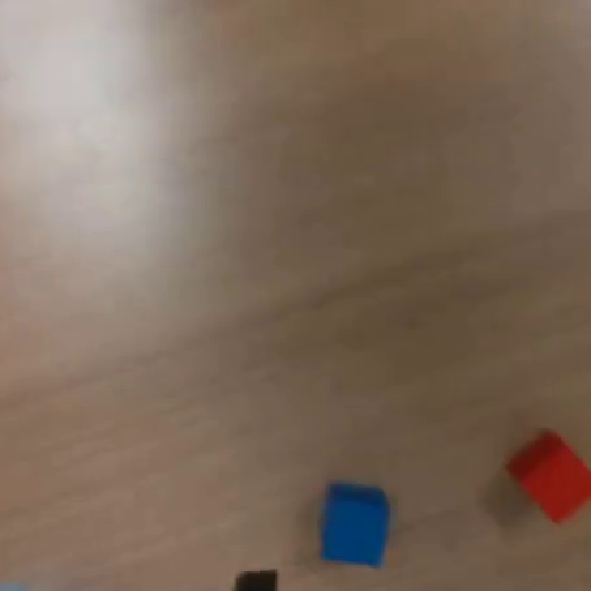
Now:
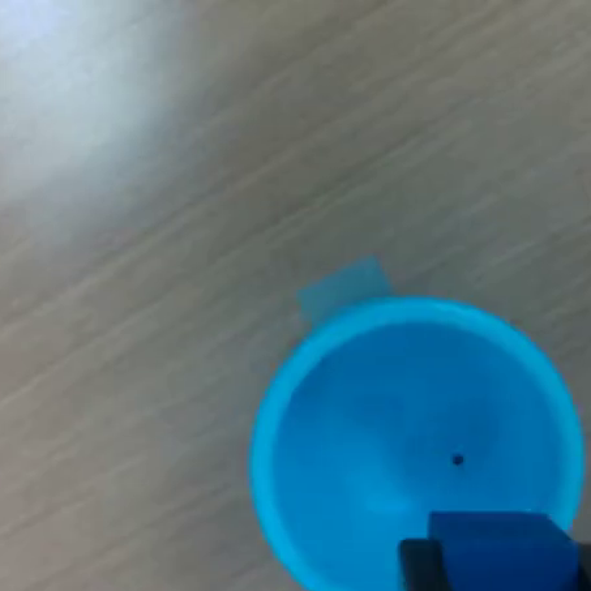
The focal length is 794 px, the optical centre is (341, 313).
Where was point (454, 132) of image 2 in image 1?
[121, 496]
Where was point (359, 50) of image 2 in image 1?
[53, 418]
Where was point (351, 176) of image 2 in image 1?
[27, 514]
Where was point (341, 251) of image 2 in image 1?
[7, 572]
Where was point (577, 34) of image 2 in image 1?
[234, 441]
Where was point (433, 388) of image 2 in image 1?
out of view
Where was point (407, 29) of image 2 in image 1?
[96, 410]
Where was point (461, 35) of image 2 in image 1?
[139, 423]
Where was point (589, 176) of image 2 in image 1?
[226, 553]
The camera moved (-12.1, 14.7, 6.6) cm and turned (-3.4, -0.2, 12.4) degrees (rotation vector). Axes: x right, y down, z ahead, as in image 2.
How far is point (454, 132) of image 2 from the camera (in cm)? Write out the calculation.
Same point in image 1: (121, 496)
Lens distortion: small
Without the rotation = (121, 496) rotated by (3.4, 0.2, -12.4) degrees = (166, 489)
Disparity in y = 489 - 132 = 357 px
Pixels from centre = 489 - 313 = 176 px
Depth = (focal length * move down - pixels from centre * move ahead) / disparity = (794 * 14.7 - 176 * 6.6) / 357 = (11671.8 - 1161.6) / 357 = 10510.2 / 357 = 29.4 cm
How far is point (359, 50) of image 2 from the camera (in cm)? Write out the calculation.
Same point in image 1: (53, 418)
Lens distortion: small
Without the rotation = (53, 418) rotated by (3.4, 0.2, -12.4) degrees = (82, 429)
Disparity in y = 429 - 50 = 379 px
Pixels from centre = 429 - 313 = 116 px
Depth = (focal length * move down - pixels from centre * move ahead) / disparity = (794 * 14.7 - 116 * 6.6) / 379 = (11671.8 - 765.6) / 379 = 10906.2 / 379 = 28.8 cm
